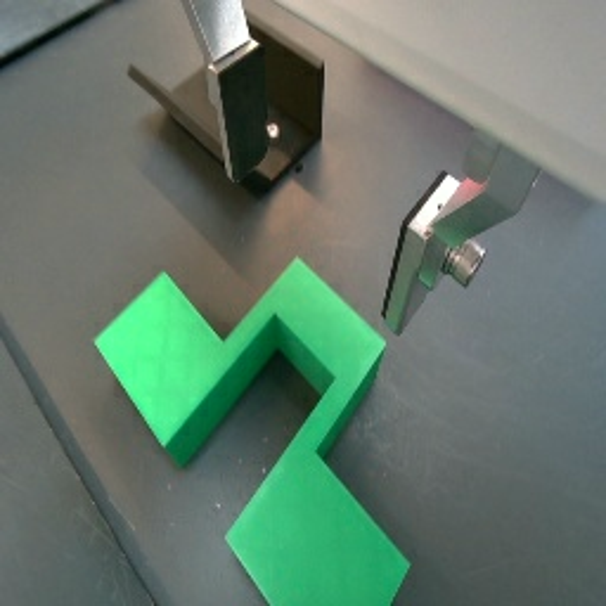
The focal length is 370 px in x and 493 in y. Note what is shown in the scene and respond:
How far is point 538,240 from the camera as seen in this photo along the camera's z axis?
9.76 inches

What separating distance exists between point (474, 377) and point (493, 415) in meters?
0.02

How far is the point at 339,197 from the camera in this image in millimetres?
266

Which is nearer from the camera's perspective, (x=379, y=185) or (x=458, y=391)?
(x=458, y=391)

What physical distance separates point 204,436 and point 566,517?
0.18 m

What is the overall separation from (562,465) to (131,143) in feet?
1.08

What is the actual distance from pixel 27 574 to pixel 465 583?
18.4 cm

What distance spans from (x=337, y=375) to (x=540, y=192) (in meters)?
0.20

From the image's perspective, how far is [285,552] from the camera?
0.15 m

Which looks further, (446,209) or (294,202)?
(294,202)

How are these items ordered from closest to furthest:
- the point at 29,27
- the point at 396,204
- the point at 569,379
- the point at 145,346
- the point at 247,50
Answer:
the point at 247,50 < the point at 145,346 < the point at 569,379 < the point at 396,204 < the point at 29,27

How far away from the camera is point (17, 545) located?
0.486 ft

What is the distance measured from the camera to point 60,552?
154mm

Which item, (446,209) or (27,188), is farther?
(27,188)

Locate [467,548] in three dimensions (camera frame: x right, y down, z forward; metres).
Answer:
(0.081, 0.087, 0.172)

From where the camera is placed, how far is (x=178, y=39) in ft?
1.16

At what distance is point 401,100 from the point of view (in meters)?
0.31

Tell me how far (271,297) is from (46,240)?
0.17m

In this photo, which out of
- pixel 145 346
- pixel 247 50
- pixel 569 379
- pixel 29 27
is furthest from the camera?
pixel 29 27

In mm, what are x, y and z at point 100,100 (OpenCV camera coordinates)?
(-169, -131, 317)

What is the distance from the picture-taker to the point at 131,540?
0.18 metres

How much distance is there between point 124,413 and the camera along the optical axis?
7.94 inches

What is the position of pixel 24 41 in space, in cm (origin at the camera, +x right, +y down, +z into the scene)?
(-25.3, -18.2, 34.1)
